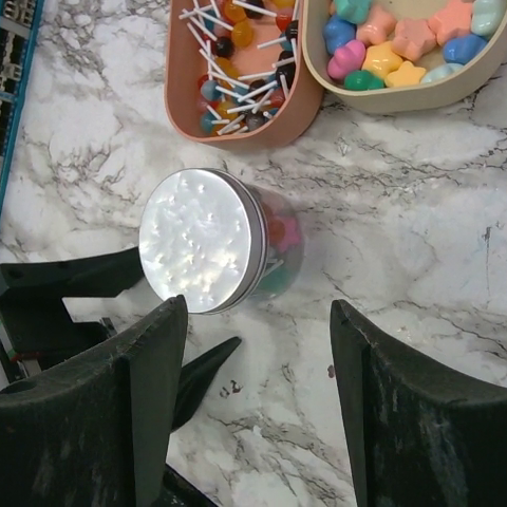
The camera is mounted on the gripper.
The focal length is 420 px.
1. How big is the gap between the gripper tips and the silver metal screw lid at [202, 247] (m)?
Around 0.091 m, I'd say.
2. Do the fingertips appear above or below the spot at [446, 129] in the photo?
The fingertips appear below the spot at [446, 129] in the photo.
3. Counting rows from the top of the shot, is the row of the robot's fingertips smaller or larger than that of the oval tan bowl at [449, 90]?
The row number is larger for the robot's fingertips.
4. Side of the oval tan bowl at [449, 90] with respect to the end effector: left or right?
That's right.
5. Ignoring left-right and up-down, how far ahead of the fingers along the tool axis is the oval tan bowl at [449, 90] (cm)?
Around 11.0 cm to go.
